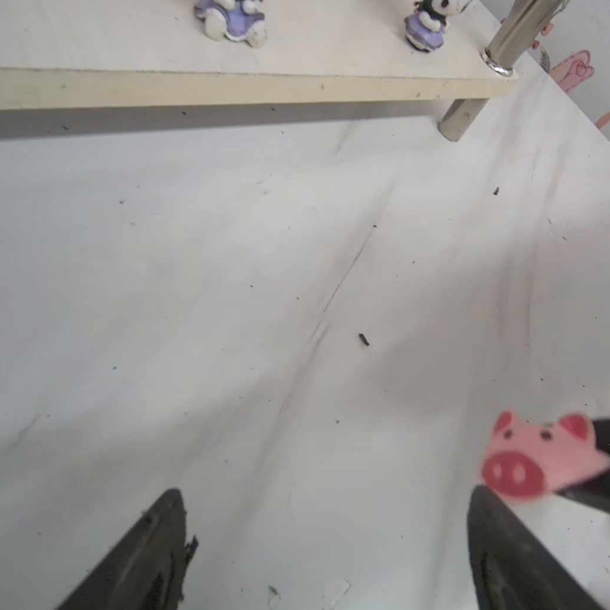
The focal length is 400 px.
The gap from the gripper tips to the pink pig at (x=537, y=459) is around 6 cm.
